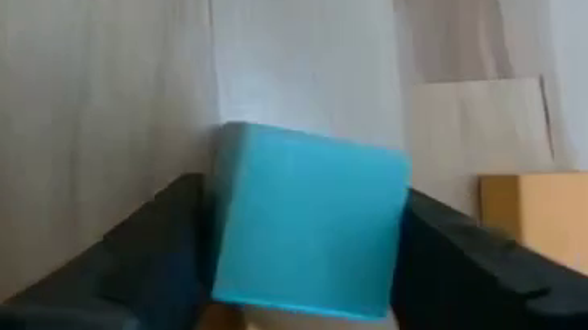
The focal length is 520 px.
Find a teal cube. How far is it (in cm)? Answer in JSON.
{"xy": [313, 190], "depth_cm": 8.6}
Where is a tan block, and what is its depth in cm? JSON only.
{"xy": [563, 211], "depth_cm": 11.2}
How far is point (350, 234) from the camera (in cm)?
8.6
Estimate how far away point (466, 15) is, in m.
0.129
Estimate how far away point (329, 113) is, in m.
0.121
